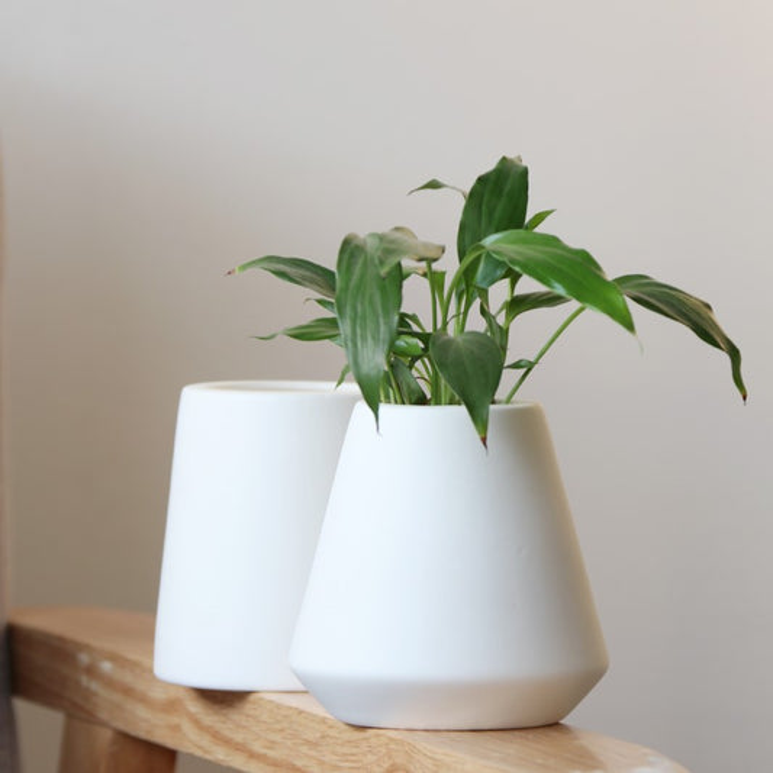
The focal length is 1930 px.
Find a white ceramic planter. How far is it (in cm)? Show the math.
Pixel: (447, 577)
Endpoints: (444, 406), (453, 728)
Size in the image = √((453 − 444)² + (728 − 406)²) = 322 px
True size ≈ 14.2 cm
Distance from the camera = focal length × true size / size in the image = 1930 × 14.2 / 322 = 85.1 cm
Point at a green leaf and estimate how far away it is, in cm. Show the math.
Pixel: (367, 313)
Endpoints: (360, 237), (376, 419)
Size in the image = √((376 − 360)² + (419 − 237)²) = 183 px
True size ≈ 7.7 cm
Distance from the camera = focal length × true size / size in the image = 1930 × 7.7 / 183 = 81.2 cm
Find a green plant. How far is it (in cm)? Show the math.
Pixel: (466, 289)
Endpoints: (231, 271), (705, 302)
Size in the image = √((705 − 231)² + (302 − 271)²) = 475 px
True size ≈ 20.7 cm
Distance from the camera = focal length × true size / size in the image = 1930 × 20.7 / 475 = 84.1 cm
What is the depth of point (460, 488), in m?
0.845
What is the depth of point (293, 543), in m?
0.964
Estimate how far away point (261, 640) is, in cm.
95.4
